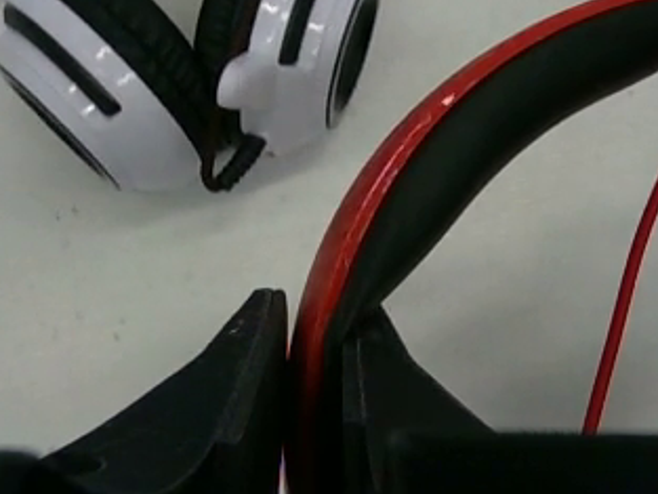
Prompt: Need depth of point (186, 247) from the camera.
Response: About 36.4 centimeters from the camera.

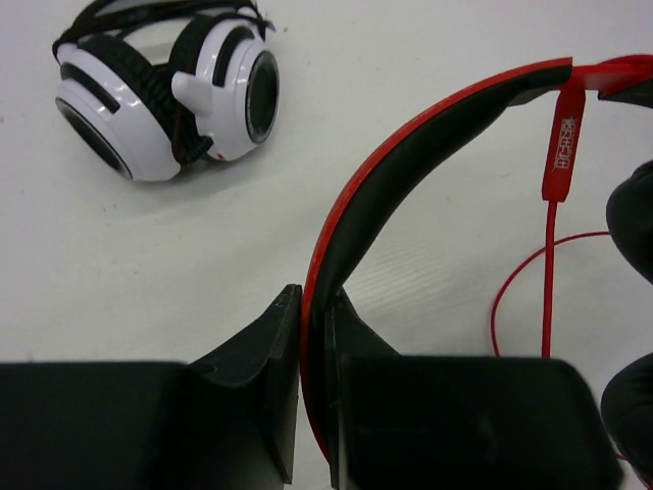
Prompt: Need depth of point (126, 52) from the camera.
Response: About 24.1 centimeters from the camera.

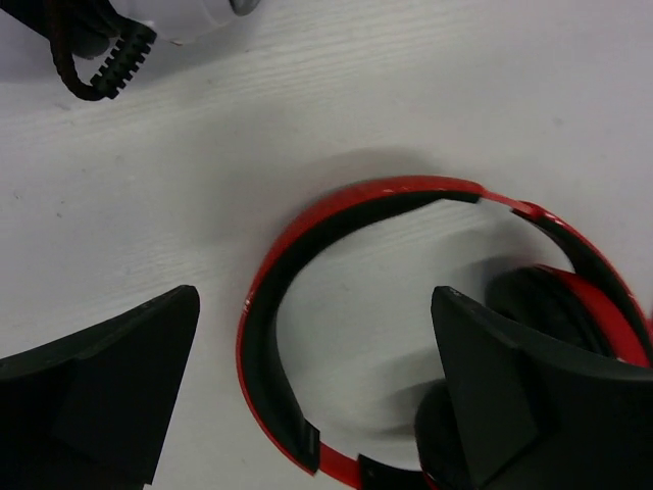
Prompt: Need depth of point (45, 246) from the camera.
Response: About 19.5 centimeters from the camera.

